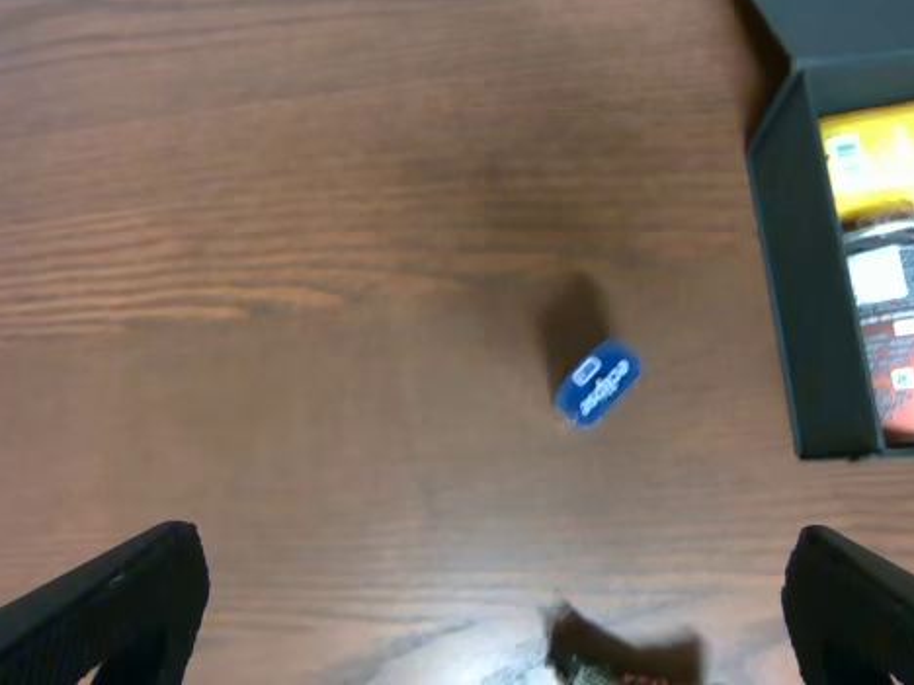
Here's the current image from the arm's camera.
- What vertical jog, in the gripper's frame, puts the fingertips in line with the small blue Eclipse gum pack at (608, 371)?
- 6.3 cm down
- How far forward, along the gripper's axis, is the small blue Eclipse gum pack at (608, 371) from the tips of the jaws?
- 16.8 cm
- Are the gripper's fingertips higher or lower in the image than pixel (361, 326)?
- Lower
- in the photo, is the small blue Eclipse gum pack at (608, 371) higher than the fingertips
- Yes
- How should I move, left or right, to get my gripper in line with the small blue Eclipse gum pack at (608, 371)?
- Right
